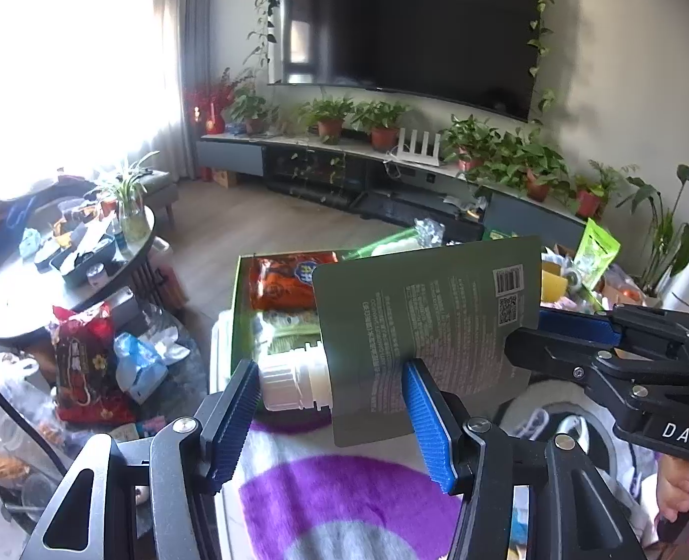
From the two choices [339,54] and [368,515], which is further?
[339,54]

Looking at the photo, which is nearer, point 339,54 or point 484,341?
point 484,341

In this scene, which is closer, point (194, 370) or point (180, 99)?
point (194, 370)

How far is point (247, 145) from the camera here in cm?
182.1

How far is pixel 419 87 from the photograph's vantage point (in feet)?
4.414

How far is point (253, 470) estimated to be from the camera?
0.242 meters

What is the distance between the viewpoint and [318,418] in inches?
11.62

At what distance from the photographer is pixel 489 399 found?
0.448 ft

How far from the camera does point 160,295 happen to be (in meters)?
0.858

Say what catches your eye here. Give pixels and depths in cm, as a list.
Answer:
- fuzzy rug [336,504]: 22.3 cm
- flat green pouch [429,324]: 11.9 cm
- white plastic cap [293,379]: 11.3 cm

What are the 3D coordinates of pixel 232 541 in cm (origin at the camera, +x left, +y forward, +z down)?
(9.8, 18.9, 23.4)

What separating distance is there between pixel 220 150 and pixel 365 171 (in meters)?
1.073

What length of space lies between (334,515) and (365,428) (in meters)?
0.172

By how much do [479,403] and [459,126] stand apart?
58.87 inches

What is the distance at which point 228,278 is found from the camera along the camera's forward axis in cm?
131.8

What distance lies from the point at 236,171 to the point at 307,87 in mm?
884

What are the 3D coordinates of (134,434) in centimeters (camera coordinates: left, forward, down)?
(35.7, 38.8, 26.4)

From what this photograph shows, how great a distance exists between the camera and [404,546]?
19.1cm
